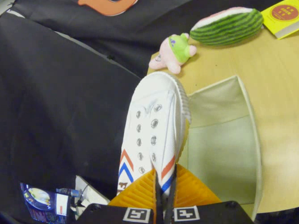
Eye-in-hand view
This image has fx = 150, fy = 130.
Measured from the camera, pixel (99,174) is 0.96 metres away.
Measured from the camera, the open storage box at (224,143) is 0.33 metres away.
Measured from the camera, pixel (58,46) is 0.73 metres away.
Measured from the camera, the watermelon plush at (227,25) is 0.34 metres away.
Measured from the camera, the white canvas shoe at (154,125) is 0.14 metres away.
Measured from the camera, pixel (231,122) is 0.34 metres away.
